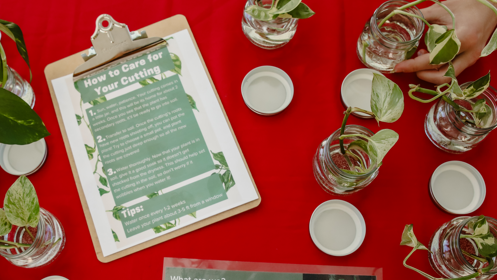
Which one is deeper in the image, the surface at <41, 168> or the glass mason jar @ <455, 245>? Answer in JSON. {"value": "surface at <41, 168>"}
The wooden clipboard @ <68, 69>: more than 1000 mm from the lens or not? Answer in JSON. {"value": false}
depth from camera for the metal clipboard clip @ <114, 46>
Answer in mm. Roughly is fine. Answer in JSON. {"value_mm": 551}
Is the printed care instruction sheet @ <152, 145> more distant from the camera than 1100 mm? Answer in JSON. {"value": false}
